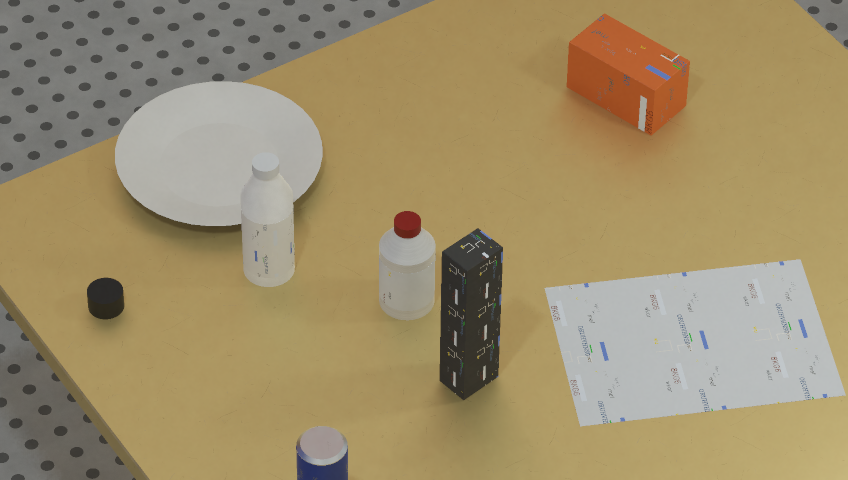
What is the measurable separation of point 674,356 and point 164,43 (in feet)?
5.054

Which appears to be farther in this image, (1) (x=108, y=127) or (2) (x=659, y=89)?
(1) (x=108, y=127)

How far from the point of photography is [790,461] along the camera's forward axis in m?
3.650

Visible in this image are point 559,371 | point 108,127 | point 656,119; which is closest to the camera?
point 559,371

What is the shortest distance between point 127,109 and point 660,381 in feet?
4.824

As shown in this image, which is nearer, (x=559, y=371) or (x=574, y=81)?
(x=559, y=371)

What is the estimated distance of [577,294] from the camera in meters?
3.820

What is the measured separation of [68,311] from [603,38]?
2.368 feet

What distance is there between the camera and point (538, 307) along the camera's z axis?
380.6 cm

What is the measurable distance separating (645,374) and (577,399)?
85mm

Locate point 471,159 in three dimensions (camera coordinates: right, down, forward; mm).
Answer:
(56, -94, 3971)

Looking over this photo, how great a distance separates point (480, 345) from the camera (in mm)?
3666

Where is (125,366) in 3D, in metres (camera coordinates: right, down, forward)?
(-0.329, 0.140, 3.738)

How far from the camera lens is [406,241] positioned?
3.723m

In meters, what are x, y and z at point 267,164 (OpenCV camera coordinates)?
(-0.172, -0.083, 3.721)

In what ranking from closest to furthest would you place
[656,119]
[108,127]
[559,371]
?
[559,371] < [656,119] < [108,127]

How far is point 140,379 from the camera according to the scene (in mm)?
3725

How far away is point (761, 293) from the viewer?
12.546 feet

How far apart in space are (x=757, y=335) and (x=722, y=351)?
0.047 m

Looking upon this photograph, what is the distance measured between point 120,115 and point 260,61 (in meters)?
0.234

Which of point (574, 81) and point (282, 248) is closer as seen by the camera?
point (282, 248)

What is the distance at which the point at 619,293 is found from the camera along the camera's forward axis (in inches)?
150.47

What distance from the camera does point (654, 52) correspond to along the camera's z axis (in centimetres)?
399.4
